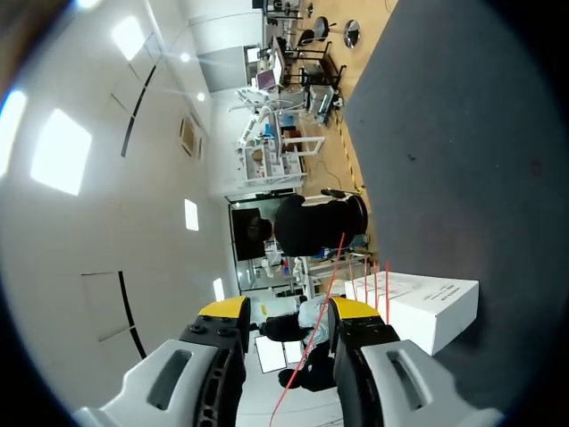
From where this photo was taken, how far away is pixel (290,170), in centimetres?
466 cm
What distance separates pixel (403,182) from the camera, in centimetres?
31 cm
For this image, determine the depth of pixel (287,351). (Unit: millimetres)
2061 mm
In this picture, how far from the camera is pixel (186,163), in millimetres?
3430 mm
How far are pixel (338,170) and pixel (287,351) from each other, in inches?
104 in
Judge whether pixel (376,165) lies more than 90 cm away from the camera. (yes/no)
no
